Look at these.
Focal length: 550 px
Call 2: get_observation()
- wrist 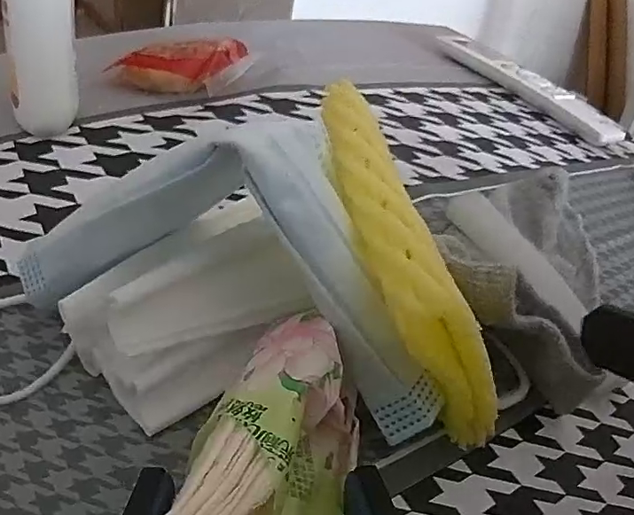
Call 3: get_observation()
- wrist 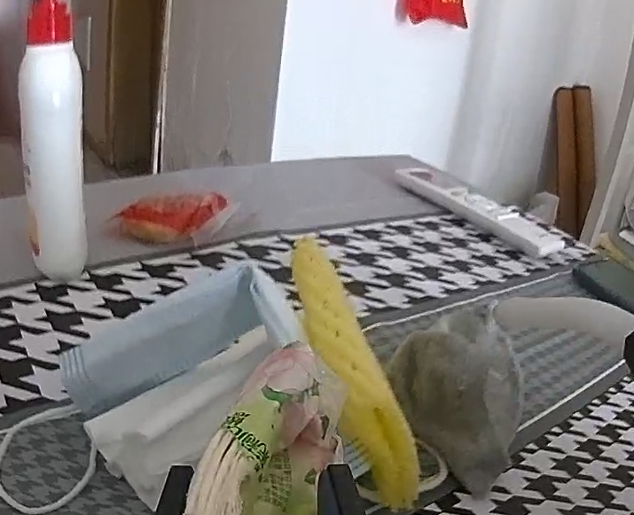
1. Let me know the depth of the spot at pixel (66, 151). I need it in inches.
11.3
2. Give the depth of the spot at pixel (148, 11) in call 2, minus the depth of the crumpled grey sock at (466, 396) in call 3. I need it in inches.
88.5
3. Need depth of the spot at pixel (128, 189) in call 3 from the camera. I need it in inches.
18.5
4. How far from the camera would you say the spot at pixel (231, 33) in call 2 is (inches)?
16.9
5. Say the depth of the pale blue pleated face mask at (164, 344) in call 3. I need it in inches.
8.1
